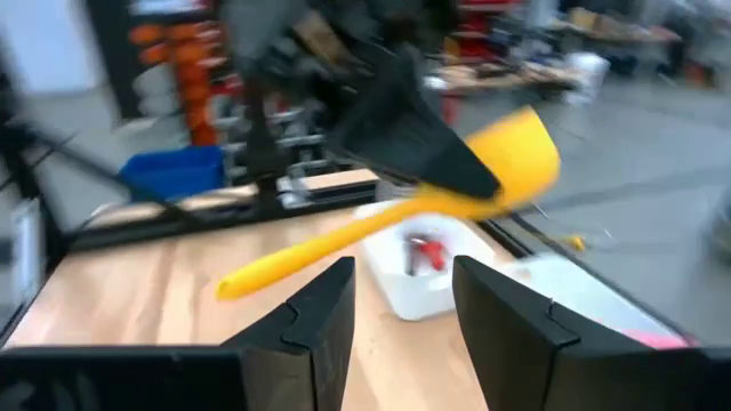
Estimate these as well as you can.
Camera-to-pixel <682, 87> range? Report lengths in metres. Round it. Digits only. 4.4
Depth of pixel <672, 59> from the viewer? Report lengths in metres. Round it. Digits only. 4.4
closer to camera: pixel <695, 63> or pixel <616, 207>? pixel <616, 207>
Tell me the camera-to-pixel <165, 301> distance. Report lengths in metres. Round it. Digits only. 0.5
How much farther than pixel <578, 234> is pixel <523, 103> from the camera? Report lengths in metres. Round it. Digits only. 0.7
